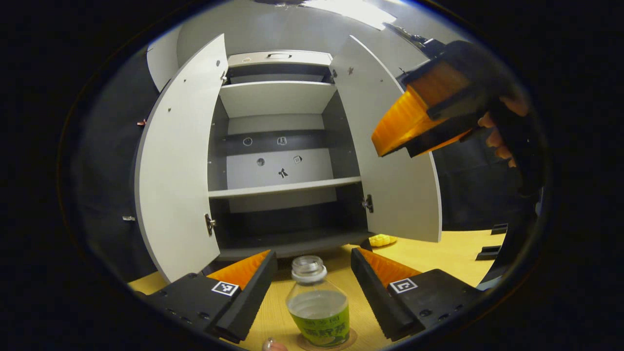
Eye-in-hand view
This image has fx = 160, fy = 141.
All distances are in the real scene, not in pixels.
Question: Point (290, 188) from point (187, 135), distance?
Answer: The distance is about 0.313 m.

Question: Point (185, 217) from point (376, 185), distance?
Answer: The distance is about 0.493 m.

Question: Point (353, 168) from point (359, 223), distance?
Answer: The distance is about 0.233 m.

